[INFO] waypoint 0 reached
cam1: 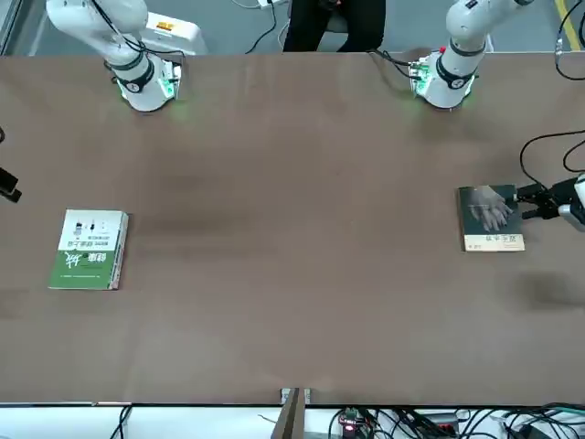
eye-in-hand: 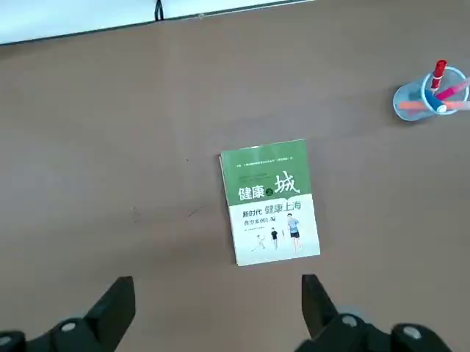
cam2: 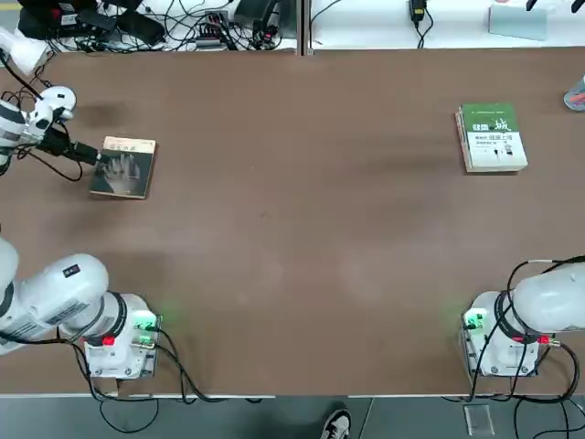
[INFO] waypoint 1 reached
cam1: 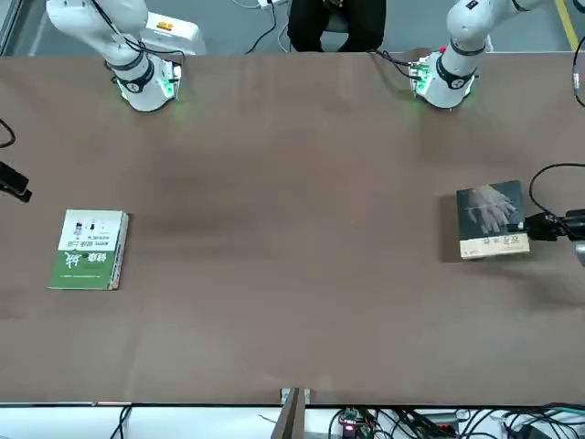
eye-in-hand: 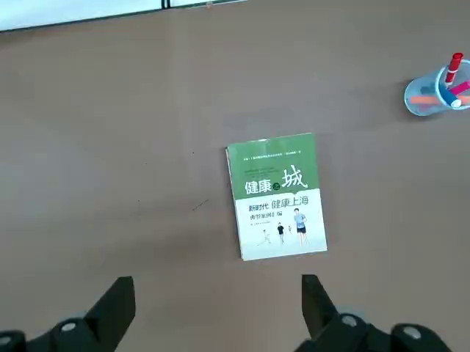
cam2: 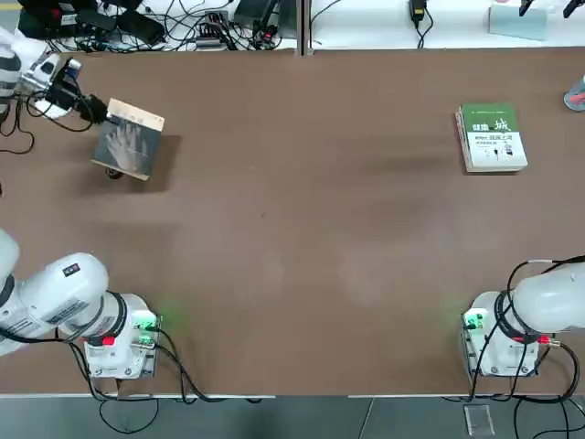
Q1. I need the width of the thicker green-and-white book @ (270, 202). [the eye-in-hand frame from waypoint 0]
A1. 6.8 inches

